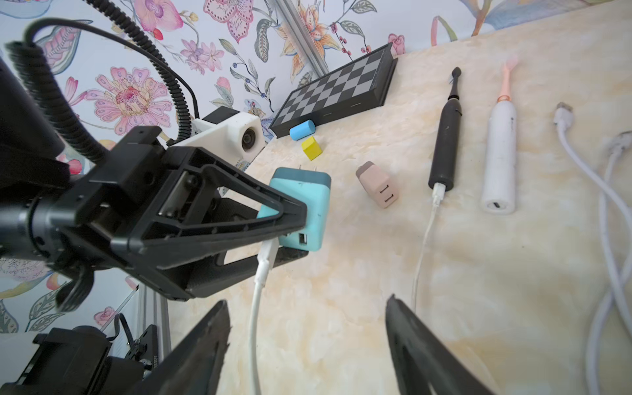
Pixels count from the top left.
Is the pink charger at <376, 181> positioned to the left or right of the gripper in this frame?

My answer: right.

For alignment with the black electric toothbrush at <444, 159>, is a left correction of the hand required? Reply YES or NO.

NO

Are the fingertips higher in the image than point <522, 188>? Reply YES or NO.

NO.

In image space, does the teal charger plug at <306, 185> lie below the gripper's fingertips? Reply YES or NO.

NO.

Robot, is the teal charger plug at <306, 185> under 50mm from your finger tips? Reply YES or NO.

NO

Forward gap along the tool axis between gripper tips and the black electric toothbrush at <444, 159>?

18cm from the fingertips.

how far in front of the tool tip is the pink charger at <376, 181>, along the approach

18cm along the approach axis.

